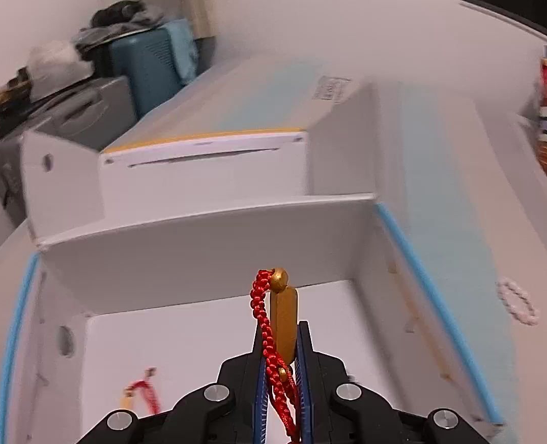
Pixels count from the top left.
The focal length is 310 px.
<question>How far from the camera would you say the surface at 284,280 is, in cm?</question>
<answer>10.4</answer>
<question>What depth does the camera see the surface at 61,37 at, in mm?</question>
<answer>739</answer>
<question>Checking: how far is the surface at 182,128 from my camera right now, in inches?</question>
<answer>29.6</answer>
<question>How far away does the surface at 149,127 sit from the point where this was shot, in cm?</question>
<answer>76.7</answer>
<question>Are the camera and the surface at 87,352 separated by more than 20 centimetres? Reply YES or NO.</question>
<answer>YES</answer>
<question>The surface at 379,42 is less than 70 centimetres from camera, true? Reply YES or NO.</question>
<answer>NO</answer>
